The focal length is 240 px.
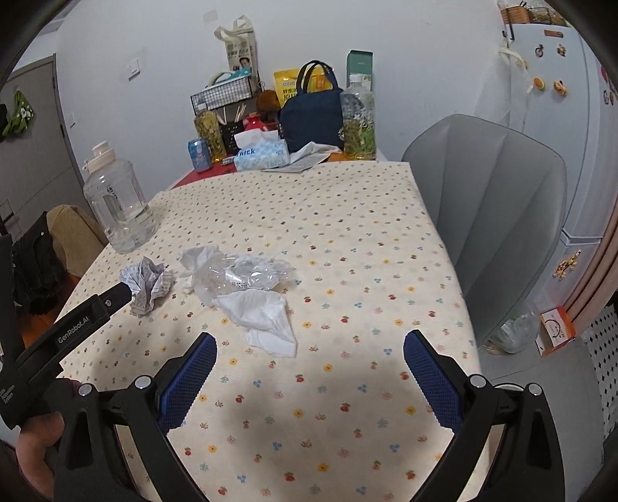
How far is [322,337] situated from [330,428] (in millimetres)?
88

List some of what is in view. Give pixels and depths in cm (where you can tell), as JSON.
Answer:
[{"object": "big clear water jug", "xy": [115, 204]}, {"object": "crumpled printed paper", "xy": [148, 284], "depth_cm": 24.8}, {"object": "flowered tablecloth", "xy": [347, 239], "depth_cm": 32.3}, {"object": "grey chair", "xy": [498, 216], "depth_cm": 41.6}, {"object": "tissue box", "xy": [260, 154], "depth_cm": 55.2}, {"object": "crushed clear plastic wrapper", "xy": [247, 274]}]

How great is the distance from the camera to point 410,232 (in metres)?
0.321

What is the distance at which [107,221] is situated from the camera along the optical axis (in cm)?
34.1

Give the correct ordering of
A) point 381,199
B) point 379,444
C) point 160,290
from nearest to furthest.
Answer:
1. point 379,444
2. point 160,290
3. point 381,199

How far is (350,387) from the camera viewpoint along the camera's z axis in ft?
0.582

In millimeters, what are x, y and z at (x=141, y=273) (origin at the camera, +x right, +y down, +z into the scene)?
(-204, 10, 237)

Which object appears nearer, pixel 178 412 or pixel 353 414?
pixel 178 412

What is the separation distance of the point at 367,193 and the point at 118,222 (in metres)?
0.494

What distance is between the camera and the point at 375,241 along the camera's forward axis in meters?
0.314

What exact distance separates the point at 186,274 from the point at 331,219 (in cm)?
23.5

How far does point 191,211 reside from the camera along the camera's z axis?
18.39 inches

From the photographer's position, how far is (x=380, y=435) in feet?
0.465

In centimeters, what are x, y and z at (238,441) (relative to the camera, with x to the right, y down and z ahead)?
(-5.7, 14.4, 14.8)

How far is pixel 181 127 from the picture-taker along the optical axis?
0.886 meters

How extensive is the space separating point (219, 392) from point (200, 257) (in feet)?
0.457

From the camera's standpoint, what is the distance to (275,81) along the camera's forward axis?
647 mm

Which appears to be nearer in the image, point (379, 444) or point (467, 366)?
point (379, 444)
